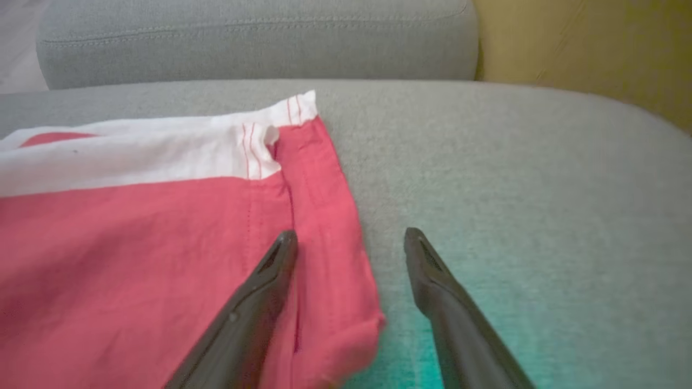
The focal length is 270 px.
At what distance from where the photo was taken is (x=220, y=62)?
0.29 meters

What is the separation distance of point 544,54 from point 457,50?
0.295 feet

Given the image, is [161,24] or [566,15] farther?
[161,24]

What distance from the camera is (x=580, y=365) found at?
87 mm

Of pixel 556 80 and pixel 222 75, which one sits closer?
pixel 556 80

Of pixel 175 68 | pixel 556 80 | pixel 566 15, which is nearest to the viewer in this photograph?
pixel 566 15

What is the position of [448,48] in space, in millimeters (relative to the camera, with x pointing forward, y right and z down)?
(308, 120, -196)

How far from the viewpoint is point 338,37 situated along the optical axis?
288 mm

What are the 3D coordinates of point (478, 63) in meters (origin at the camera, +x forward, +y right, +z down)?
(0.331, 0.166, -0.193)

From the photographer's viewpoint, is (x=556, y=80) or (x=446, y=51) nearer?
(x=556, y=80)

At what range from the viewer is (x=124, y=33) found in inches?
10.82

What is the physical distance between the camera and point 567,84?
10.31 inches

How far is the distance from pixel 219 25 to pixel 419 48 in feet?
0.72

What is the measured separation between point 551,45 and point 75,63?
518 mm

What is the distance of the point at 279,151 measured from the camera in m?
0.15

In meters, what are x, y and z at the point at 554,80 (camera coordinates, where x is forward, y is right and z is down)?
(0.267, 0.215, -0.140)

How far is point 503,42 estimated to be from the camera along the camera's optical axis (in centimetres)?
29.9

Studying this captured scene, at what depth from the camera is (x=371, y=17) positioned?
283 mm

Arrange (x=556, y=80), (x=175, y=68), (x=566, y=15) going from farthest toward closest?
1. (x=175, y=68)
2. (x=556, y=80)
3. (x=566, y=15)

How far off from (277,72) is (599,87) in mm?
333

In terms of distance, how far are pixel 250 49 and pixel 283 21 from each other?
0.05 metres

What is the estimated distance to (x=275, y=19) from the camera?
0.28m

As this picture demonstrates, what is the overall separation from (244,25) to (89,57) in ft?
0.60
